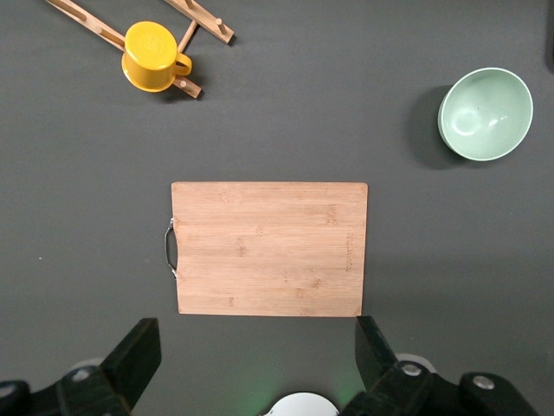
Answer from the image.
The true width of the mint bowl is 13.1 centimeters.
In reality, the wooden cutting board is 32.6 centimeters wide.
In this image, the depth of the mint bowl is roughly 53.6 centimeters.
